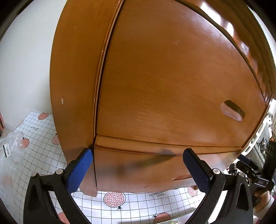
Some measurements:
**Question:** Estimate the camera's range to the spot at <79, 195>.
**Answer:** 9.0 in

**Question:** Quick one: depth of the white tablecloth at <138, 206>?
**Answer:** 10.1 in

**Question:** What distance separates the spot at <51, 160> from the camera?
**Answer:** 11.2 in

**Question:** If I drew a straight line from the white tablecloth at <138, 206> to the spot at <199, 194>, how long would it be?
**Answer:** 11.5 in

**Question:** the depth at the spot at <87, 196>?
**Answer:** 9.3 in

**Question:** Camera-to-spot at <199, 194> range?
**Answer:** 12.6 in

